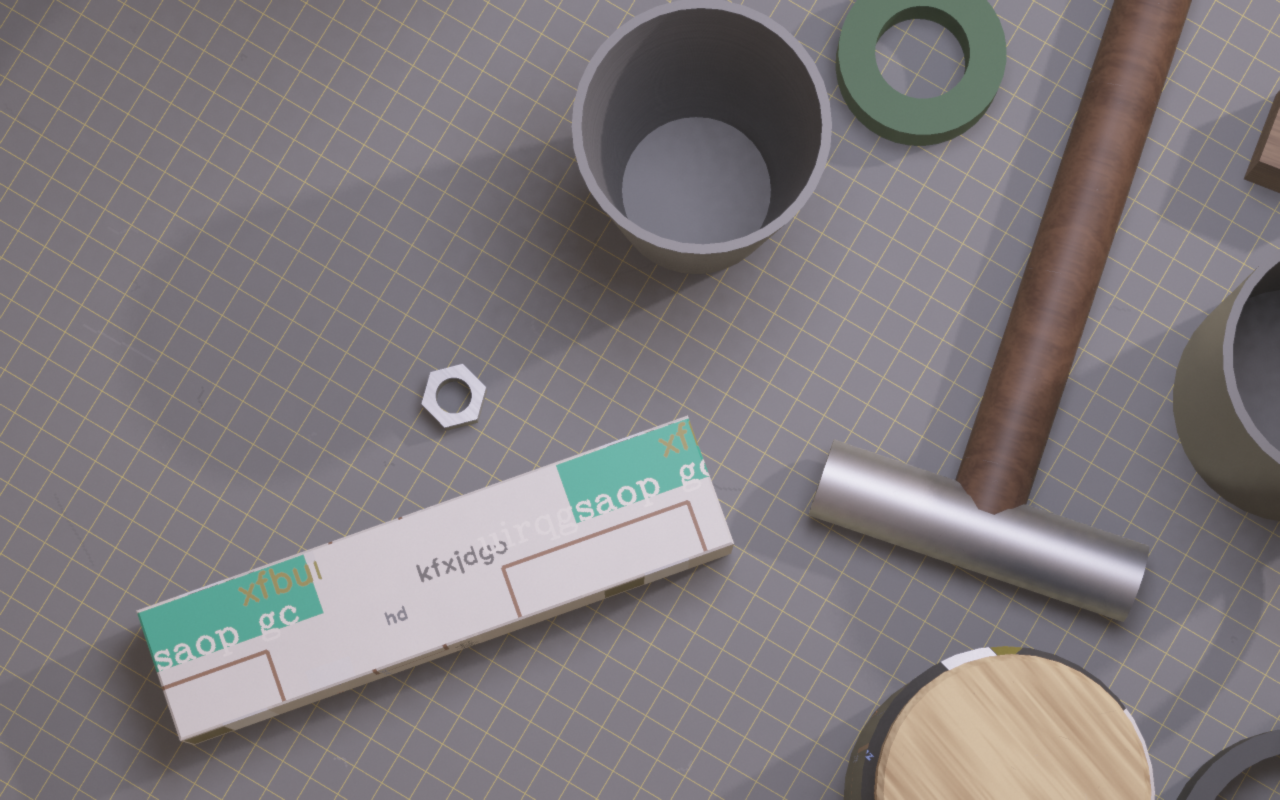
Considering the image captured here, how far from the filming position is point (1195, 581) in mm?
1195

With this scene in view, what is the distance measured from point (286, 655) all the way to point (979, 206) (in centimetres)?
28.0

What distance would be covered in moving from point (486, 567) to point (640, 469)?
0.06m

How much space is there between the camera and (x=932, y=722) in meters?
1.07

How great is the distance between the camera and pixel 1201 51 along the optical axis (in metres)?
1.22

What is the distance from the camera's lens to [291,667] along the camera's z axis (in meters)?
1.15

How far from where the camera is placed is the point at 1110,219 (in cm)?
118.9

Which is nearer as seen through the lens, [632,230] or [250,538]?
[632,230]

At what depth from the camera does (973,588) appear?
1194 mm

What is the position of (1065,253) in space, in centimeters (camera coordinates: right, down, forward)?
(14.1, -4.9, 118.4)

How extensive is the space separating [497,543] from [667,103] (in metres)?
0.16

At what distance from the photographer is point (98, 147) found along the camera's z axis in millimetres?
1214

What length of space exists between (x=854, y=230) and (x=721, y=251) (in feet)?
0.40

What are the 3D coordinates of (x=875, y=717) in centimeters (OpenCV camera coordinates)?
(7.5, 10.1, 113.8)

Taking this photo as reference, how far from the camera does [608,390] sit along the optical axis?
3.948 feet

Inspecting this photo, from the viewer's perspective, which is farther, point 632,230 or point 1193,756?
point 1193,756
